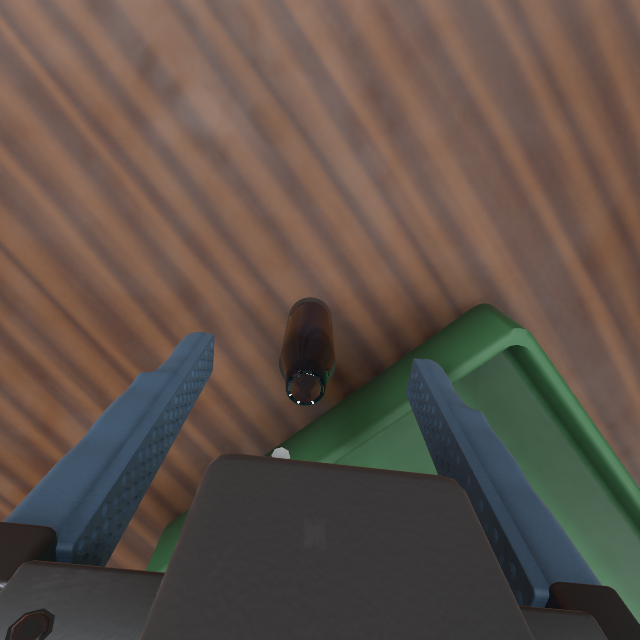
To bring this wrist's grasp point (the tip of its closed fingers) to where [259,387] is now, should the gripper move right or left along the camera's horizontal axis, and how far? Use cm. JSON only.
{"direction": "left", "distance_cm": 3.6}

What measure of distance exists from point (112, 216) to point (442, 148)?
18.4cm

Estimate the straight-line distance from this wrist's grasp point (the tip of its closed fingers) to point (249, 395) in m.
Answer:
0.110

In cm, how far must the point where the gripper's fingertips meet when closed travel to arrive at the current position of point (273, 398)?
10.6

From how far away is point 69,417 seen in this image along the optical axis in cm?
26.9

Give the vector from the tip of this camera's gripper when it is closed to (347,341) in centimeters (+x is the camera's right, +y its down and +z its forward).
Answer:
(2.0, -0.5, 8.4)

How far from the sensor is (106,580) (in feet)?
0.176

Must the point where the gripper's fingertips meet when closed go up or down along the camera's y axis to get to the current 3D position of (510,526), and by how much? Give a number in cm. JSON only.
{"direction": "down", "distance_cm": 2.6}

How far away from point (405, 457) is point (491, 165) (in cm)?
18.8

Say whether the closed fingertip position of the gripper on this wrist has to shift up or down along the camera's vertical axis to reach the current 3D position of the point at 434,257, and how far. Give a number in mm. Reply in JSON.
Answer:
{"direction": "up", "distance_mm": 54}

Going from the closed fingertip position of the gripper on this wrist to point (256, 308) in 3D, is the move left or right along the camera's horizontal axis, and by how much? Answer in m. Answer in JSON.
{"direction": "left", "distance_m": 0.035}

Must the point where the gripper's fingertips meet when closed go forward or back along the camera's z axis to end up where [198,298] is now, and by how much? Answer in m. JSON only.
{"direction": "forward", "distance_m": 0.075}

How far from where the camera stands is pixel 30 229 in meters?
0.229

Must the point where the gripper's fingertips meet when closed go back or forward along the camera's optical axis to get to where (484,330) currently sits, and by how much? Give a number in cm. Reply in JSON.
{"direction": "forward", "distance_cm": 4.4}

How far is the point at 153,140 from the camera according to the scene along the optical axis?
214mm

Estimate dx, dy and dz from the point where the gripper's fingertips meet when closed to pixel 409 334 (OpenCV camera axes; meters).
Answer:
(0.058, -0.009, 0.082)

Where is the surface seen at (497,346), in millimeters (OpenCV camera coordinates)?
(87, 13, 198)

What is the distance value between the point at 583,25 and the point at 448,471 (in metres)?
0.223

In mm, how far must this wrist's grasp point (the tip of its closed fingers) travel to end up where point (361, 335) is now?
88

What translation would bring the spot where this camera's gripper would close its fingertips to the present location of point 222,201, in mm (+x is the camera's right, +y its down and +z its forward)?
(-51, -84, 56)
